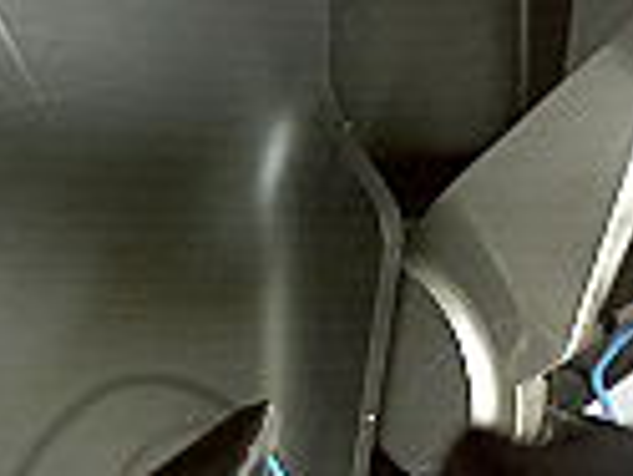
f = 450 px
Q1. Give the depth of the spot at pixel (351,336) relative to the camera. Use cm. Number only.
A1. 20.8

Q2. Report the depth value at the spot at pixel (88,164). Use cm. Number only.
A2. 16.1

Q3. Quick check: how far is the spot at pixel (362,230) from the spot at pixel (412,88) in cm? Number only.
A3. 12.4

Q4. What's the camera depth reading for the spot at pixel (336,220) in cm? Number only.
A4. 19.8

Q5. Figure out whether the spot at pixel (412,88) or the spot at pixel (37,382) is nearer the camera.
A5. spot at pixel (37,382)

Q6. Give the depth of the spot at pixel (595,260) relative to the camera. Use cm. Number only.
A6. 15.3

